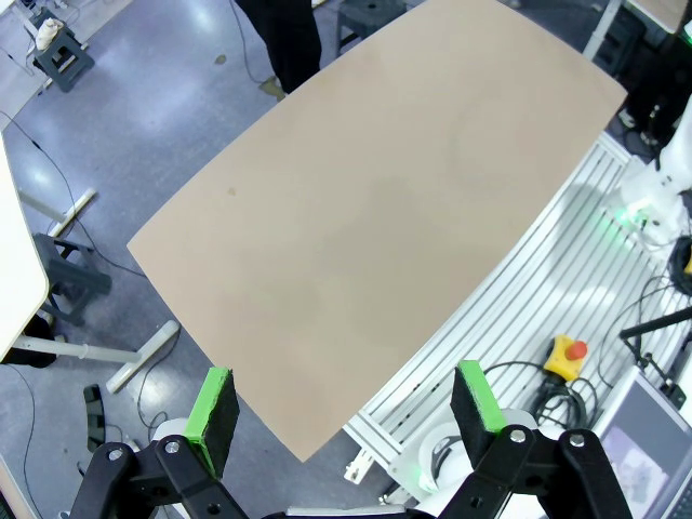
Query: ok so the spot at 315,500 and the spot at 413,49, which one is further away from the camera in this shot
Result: Farther: the spot at 315,500
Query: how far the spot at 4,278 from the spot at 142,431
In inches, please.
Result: Approximately 41.0 inches.
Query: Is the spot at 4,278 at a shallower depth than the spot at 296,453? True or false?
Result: False.
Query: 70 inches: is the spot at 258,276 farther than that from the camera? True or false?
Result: False.
